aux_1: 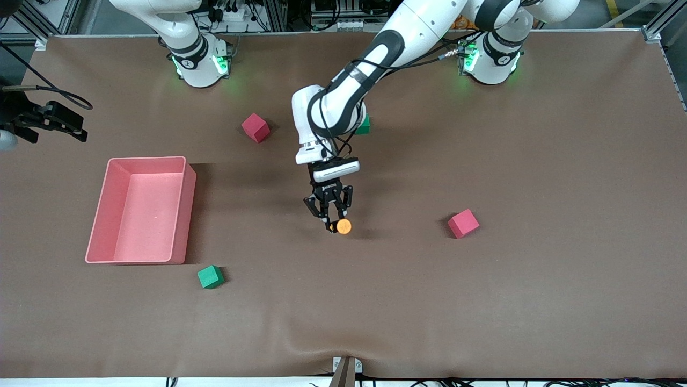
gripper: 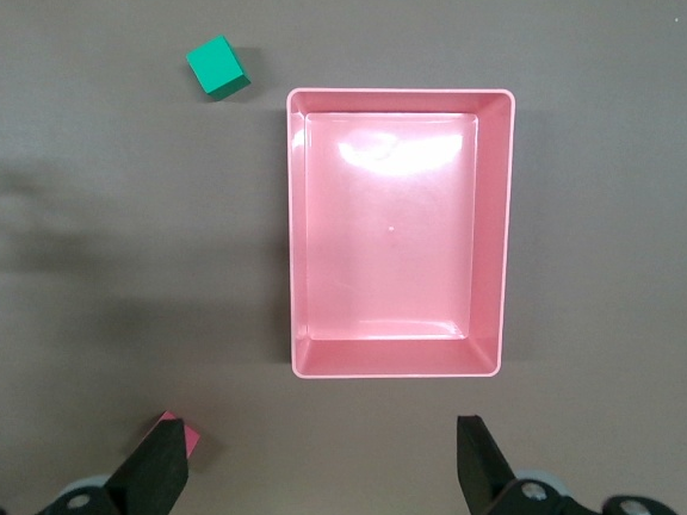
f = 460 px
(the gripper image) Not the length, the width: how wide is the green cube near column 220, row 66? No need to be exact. 5 cm.
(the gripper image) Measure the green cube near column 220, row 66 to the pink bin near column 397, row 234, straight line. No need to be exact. 29 cm.
